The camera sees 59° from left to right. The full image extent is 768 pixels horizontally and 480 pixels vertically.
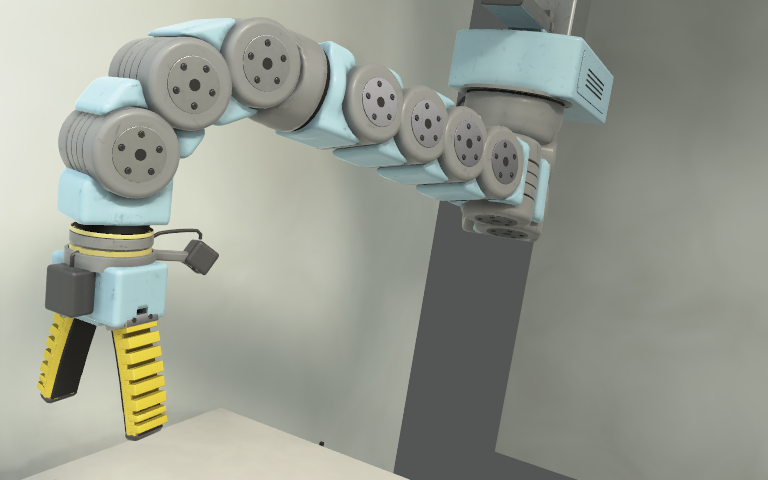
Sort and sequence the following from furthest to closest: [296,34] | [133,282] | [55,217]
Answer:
[55,217], [296,34], [133,282]

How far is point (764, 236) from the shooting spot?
2855 millimetres

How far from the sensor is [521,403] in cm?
333.2

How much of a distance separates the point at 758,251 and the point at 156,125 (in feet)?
9.608

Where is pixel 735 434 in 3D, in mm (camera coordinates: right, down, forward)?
(1501, 830, 2919)

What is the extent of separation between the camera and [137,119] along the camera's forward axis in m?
0.505

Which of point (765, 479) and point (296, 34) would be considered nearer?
point (296, 34)

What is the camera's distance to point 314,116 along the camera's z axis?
620 millimetres

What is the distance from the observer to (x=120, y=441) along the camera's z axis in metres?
1.023

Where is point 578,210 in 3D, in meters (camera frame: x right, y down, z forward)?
(0.908, -0.138, 3.192)

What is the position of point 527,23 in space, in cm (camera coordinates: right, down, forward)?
(21.8, -32.8, 103.7)

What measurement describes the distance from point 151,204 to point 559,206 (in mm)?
2880

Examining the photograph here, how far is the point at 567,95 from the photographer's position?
100.4cm

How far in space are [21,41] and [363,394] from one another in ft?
3.999

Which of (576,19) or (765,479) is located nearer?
(576,19)

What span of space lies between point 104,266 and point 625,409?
3.005m

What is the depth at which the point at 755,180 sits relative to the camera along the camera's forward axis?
2.866 metres

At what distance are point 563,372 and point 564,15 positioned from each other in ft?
7.922

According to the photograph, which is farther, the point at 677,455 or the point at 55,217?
the point at 677,455

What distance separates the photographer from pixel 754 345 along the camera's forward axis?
288.0cm

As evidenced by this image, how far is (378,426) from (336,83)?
4.672 ft

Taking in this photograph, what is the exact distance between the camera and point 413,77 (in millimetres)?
1663

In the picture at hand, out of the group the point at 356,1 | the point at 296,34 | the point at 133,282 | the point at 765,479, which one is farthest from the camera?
the point at 765,479
